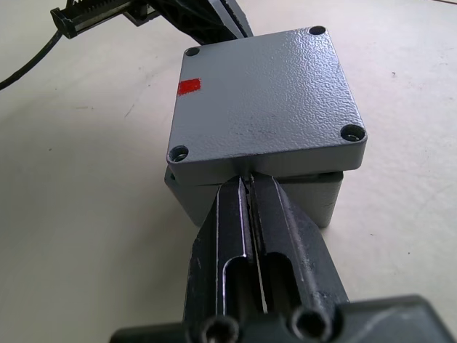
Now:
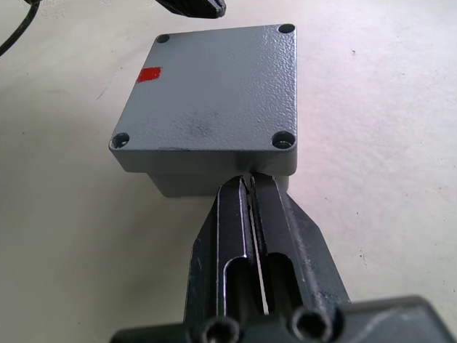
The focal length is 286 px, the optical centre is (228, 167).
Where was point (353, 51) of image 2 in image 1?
[393, 73]
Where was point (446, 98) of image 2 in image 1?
out of view
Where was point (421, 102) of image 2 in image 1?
out of view
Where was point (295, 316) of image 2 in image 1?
on the gripper
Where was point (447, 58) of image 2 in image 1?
out of view
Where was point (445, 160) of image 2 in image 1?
out of view
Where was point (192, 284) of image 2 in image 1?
on the gripper
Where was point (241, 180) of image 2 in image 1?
on the gripper
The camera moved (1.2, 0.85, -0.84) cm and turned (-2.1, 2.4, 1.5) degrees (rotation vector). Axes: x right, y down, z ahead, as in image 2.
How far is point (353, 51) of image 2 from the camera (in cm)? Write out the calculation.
Match in image 1: (393, 73)
Lens distortion: small
With the camera's turn undone = (393, 73) rotated by (2.1, -2.4, -1.5) degrees = (377, 59)
Disparity in x = 377 − 353 = 24 px
Pixels from centre = 377 − 228 = 149 px
Depth = (focal length × move right − pixels from centre × move ahead) / disparity = (286 × 1.2 − 149 × (-0.84)) / 24 = (343.2 − (-125.16)) / 24 = 468.36 / 24 = 19.5 cm
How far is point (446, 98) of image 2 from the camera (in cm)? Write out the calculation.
Match in image 1: out of view, so can't triangulate
Depth ≈ 16.1 cm
